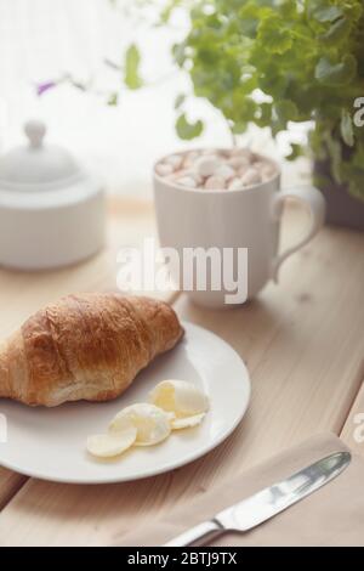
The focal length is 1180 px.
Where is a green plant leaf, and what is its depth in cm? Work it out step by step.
Position in the image: (132, 68)
Opposite edges: (131, 44), (132, 89)
Apparent size = sqrt((132 - 131)^2 + (89 - 44)^2) = 45 px
True size: about 3.4 cm
Depth = focal length * true size / apparent size = 1180 * 3.4 / 45 = 89.2 cm
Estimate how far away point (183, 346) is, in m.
0.82
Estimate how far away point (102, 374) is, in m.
0.76
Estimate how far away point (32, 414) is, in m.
0.75
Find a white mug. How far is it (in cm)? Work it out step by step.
Position in the image: (231, 230)
Opposite edges: (159, 232), (323, 224)
Apparent size = sqrt((323 - 159)^2 + (232 - 224)^2) = 164 px
True size: about 11.9 cm
Depth = focal length * true size / apparent size = 1180 * 11.9 / 164 = 85.6 cm
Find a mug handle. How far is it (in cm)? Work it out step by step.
Position in the image: (314, 213)
Opposite edges: (276, 282), (312, 186)
Apparent size = sqrt((312 - 276)^2 + (282 - 186)^2) = 103 px
True size: about 7.5 cm
Depth = focal length * true size / apparent size = 1180 * 7.5 / 103 = 85.9 cm
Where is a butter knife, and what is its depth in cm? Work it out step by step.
Position in the image: (266, 501)
Opposite edges: (166, 544), (351, 457)
Apparent size = sqrt((351 - 166)^2 + (544 - 457)^2) = 204 px
True size: about 11.9 cm
Depth = focal length * true size / apparent size = 1180 * 11.9 / 204 = 68.8 cm
